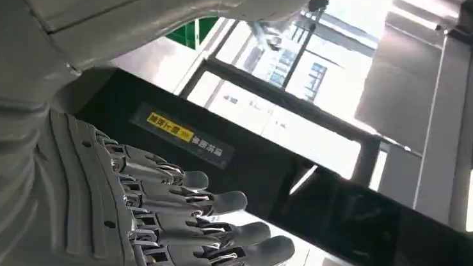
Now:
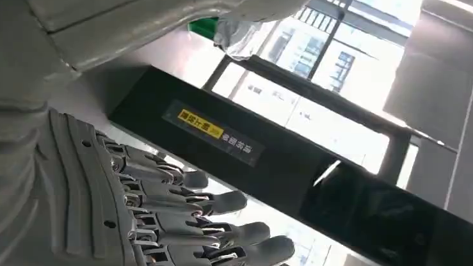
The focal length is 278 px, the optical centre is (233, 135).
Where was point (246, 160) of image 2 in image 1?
[216, 163]
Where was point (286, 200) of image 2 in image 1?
[258, 203]
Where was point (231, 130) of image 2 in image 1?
[202, 134]
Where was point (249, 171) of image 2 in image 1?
[220, 175]
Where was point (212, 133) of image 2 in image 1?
[182, 137]
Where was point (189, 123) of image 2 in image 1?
[158, 126]
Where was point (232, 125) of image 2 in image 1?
[203, 129]
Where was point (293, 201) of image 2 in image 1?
[265, 204]
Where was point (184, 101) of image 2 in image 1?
[153, 105]
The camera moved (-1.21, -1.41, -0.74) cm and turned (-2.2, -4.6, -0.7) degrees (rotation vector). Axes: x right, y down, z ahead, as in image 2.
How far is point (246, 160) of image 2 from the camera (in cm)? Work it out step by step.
Match in image 1: (216, 163)
Lens distortion: small
Corrected for the turn = (216, 163) rotated by (2.2, 4.6, 0.7) degrees = (238, 152)
Shift in x = 238 - 246 = -8 px, too small to triangulate
Estimated depth ≈ 51.5 cm
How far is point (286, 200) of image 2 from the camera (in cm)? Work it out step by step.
Match in image 1: (258, 203)
Lens distortion: small
Corrected for the turn = (258, 203) rotated by (2.2, 4.6, 0.7) degrees = (280, 193)
Shift in y = 193 - 200 = -7 px, too small to triangulate
Estimated depth ≈ 49.7 cm
